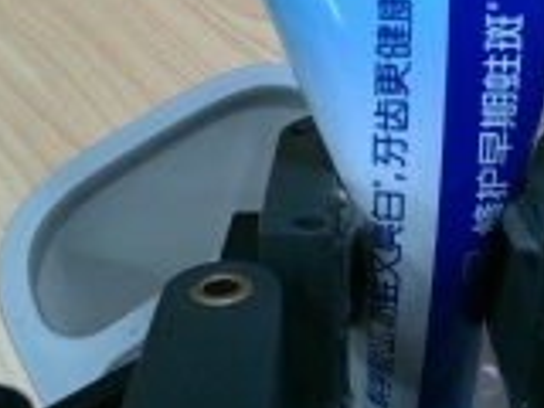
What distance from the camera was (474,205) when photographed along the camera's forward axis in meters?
0.08

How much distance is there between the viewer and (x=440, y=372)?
0.09 m

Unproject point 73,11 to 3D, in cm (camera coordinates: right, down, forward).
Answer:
(-8.3, -8.2, 31.9)

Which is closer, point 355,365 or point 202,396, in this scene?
point 202,396

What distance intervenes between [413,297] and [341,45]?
0.101 ft

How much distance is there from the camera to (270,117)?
156 millimetres

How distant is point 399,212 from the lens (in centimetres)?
8.3

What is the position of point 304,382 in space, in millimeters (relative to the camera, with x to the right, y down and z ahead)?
(4, 19, 82)

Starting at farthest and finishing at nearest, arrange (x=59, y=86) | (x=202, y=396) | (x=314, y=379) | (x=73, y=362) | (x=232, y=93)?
1. (x=59, y=86)
2. (x=232, y=93)
3. (x=73, y=362)
4. (x=314, y=379)
5. (x=202, y=396)

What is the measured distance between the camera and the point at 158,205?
0.512 ft

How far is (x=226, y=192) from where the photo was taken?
0.526 ft

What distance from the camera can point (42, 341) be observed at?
0.13m

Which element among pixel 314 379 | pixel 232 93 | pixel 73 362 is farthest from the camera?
pixel 232 93

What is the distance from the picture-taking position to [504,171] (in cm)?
7.9

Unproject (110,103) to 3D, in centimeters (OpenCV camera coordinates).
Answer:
(-6.2, -3.9, 29.3)

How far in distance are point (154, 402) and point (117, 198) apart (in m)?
0.10

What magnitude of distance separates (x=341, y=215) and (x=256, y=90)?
0.07 metres

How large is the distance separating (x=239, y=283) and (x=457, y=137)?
0.03 m

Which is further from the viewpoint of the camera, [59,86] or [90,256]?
[59,86]

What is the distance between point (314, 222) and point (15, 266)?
0.08 meters

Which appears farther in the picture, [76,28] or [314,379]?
[76,28]

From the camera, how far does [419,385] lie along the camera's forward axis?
0.300 ft
